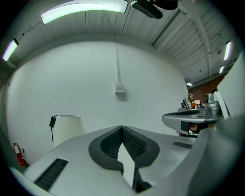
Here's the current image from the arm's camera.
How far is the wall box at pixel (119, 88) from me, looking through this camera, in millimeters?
497 millimeters.
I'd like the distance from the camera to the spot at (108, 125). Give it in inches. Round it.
18 inches.
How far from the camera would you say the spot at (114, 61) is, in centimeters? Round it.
60 centimeters.
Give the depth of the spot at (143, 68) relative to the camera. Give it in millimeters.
690 millimeters.
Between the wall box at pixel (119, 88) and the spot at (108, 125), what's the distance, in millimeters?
329 millimeters.
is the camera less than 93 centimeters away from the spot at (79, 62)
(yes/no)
Yes.
